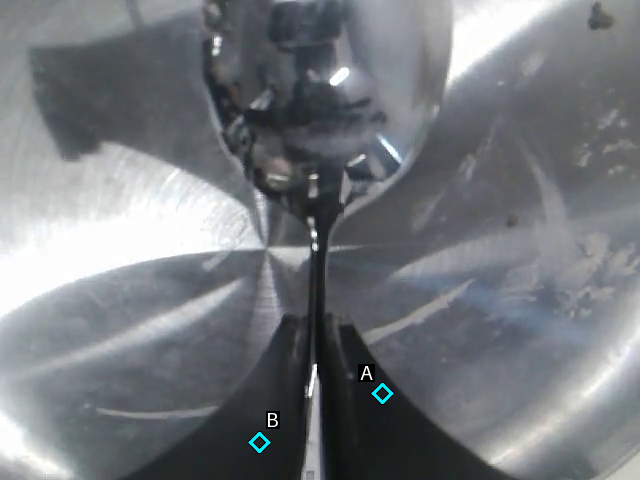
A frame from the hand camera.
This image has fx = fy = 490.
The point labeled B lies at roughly 6.7 centimeters from the camera.
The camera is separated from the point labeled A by 8.2 centimeters.
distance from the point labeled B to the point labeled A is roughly 2.4 centimeters
